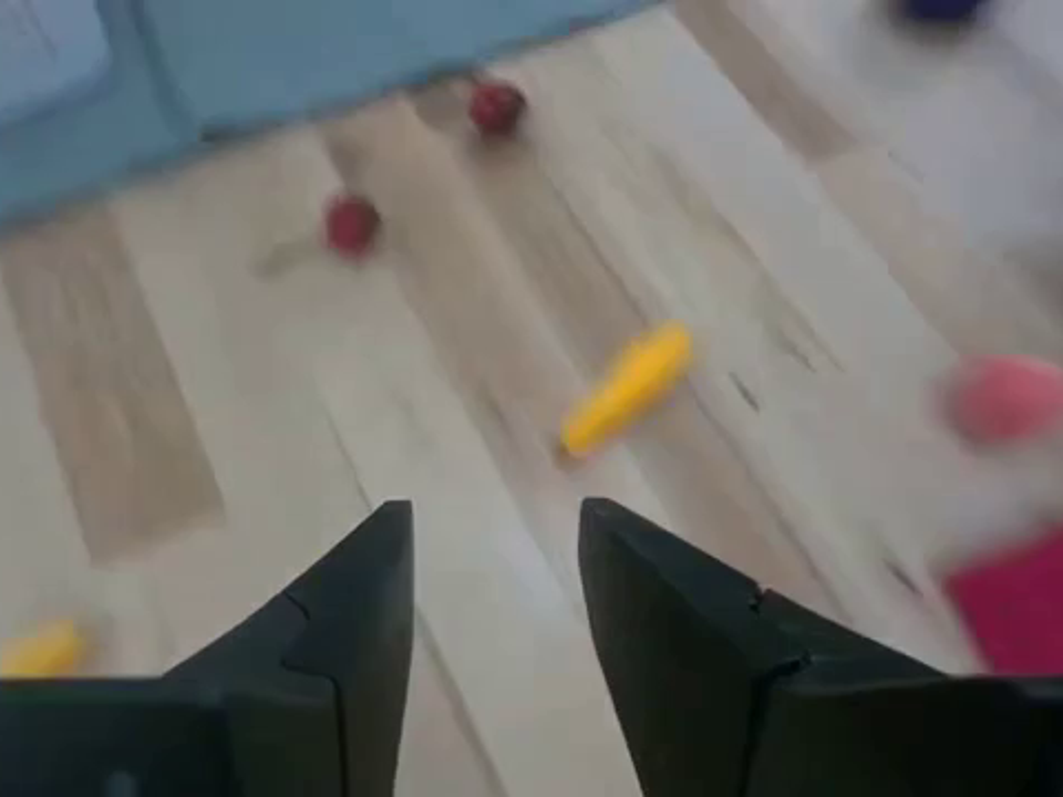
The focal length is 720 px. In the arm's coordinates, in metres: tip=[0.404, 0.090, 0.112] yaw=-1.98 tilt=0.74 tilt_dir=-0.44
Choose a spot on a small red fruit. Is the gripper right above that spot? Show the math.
Small red fruit: at (499, 100)
Spot straight below the gripper: (453, 608)
Gap right in the image ≈ 0.019 m
Gap up in the image ≈ 0.197 m
Image right, in the arm's axes = (cos(yaw), sin(yaw)) = (cos(-1.98), sin(-1.98)) = (-0.398, -0.917)
Image up, in the arm's axes = (-sin(yaw), cos(yaw)) = (0.917, -0.398)
Move = gap right × image right + gap up × image up = 0.019 × (-0.398, -0.917) + 0.197 × (0.917, -0.398) = (0.173, -0.096) m
Target = tip + move = (0.404, 0.090) + (0.173, -0.096) = (0.577, -0.006) m
Distance to move = √(0.173² + (-0.096)²) = 0.198 m
Lined up (within 0.02 m)? 0.198 ≥ 0.02, so no
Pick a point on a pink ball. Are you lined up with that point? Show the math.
Pink ball: at (1010, 399)
Spot straight below the gripper: (453, 608)
Gap right in the image ≈ 0.184 m
Gap up in the image ≈ 0.066 m
Image right, in the arm's axes = (cos(yaw), sin(yaw)) = (cos(-1.98), sin(-1.98)) = (-0.398, -0.917)
Image up, in the arm's axes = (-sin(yaw), cos(yaw)) = (0.917, -0.398)
Move = gap right × image right + gap up × image up = 0.184 × (-0.398, -0.917) + 0.066 × (0.917, -0.398) = (-0.013, -0.195) m
Target = tip + move = (0.404, 0.090) + (-0.013, -0.195) = (0.391, -0.105) m
Distance to move = √((-0.013)² + (-0.195)²) = 0.195 m
Lined up (within 0.02 m)? 0.195 ≥ 0.02, so no
